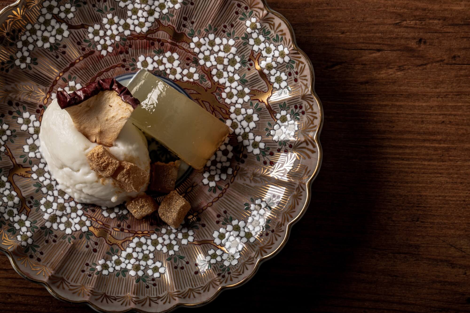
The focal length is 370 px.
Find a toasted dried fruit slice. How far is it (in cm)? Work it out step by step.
Location: (99, 109)
Edge pixels: (60, 106), (131, 111)
Size in the image = √((131 − 60)² + (111 − 106)²) = 71 px
Actual size ≈ 4.0 cm
Distance = focal length × actual size / size in the image = 370 × 4.0 / 71 = 20.8 cm
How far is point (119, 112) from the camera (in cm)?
20.8
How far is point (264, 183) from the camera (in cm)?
24.0
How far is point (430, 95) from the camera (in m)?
0.251
